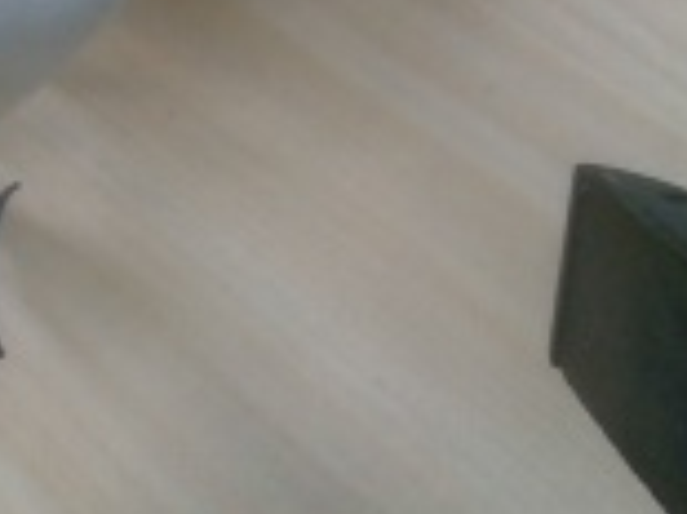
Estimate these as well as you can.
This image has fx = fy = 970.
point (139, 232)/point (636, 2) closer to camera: point (139, 232)
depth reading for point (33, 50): 13.7 cm
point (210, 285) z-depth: 16.8 cm
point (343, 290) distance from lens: 17.1 cm
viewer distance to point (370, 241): 17.6 cm
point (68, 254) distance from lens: 16.8 cm
